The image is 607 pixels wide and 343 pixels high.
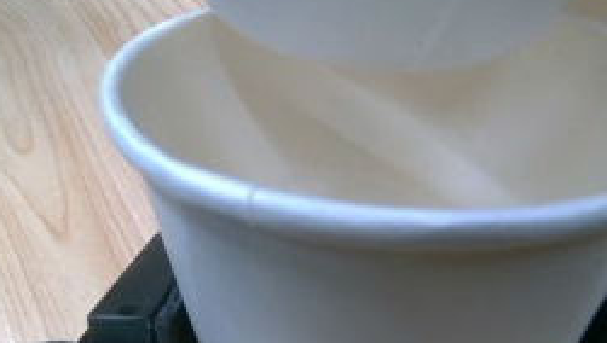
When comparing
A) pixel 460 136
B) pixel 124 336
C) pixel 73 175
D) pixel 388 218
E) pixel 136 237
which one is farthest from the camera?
pixel 73 175

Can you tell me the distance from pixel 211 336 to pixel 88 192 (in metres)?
0.143

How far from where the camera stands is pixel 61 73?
241 millimetres

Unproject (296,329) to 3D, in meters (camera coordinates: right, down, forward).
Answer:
(-0.001, 0.015, 0.048)

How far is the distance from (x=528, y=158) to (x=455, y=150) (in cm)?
1.2

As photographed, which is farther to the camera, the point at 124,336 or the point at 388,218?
the point at 124,336

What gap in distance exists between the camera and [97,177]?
0.192 metres

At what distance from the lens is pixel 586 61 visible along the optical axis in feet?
0.231

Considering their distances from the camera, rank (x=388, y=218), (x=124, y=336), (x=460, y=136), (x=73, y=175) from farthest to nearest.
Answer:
(x=73, y=175) > (x=460, y=136) > (x=124, y=336) > (x=388, y=218)

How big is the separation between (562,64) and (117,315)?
0.068 m

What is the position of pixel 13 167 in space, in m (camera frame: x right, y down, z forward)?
(-0.106, -0.001, 0.196)

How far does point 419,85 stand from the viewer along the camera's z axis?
0.276 ft

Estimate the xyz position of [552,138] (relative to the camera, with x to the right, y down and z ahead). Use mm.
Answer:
(36, -5, 75)

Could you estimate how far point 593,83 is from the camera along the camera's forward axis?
7.0 centimetres

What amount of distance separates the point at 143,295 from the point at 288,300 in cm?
2.9

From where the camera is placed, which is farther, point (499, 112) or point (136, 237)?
point (136, 237)

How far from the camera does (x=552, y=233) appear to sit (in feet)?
0.128

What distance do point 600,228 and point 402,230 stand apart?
0.65 inches

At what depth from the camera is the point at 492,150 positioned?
83 mm

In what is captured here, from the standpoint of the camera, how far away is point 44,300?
6.07 inches

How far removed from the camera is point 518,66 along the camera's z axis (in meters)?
0.078

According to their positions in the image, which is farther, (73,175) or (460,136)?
(73,175)

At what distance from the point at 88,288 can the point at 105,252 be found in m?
0.014
